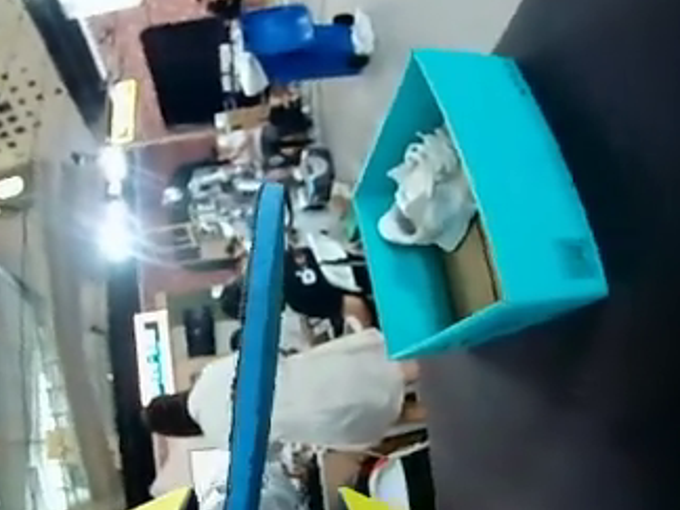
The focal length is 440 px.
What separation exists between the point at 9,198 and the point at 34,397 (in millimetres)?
3098

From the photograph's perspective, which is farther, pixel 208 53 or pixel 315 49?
pixel 208 53

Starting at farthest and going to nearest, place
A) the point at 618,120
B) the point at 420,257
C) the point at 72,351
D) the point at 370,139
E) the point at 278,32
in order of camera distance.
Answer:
the point at 72,351 → the point at 370,139 → the point at 278,32 → the point at 420,257 → the point at 618,120

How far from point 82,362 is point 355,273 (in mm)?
6245

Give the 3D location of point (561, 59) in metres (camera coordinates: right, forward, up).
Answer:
(0.249, 0.412, 0.222)

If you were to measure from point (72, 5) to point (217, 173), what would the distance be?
4.466 meters

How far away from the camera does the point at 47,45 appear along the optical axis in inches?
211.13

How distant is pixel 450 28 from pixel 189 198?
3.244 metres

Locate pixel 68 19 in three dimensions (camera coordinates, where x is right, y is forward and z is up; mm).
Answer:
(-3991, 5333, 3979)

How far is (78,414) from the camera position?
5.864 meters

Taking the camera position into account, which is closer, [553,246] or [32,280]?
[553,246]

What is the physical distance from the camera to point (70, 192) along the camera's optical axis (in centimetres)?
611.4

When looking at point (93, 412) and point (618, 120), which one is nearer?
point (618, 120)

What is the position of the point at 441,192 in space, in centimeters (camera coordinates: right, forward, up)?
(13.6, 57.8, 8.6)

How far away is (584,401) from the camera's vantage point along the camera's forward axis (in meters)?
0.434

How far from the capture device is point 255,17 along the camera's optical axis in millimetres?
2666

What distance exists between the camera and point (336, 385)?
1551 millimetres

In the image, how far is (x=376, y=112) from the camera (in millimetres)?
3056

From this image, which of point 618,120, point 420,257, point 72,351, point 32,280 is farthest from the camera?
point 72,351

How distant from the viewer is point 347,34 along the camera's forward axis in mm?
2927

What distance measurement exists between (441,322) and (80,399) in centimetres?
711.8

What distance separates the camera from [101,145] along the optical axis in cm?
612.7

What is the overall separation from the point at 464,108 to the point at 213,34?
265.72 inches
